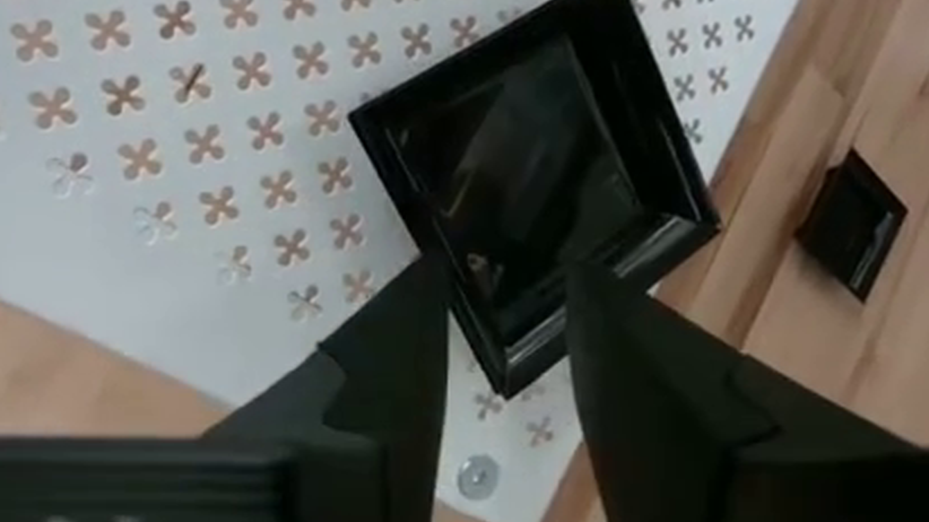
[request] The small square black plate seen at 530,186: how do the jaws need to move on all three axes to get there? Answer in m.
[reply] Right 0.005 metres, then up 0.000 metres, then forward 0.045 metres.
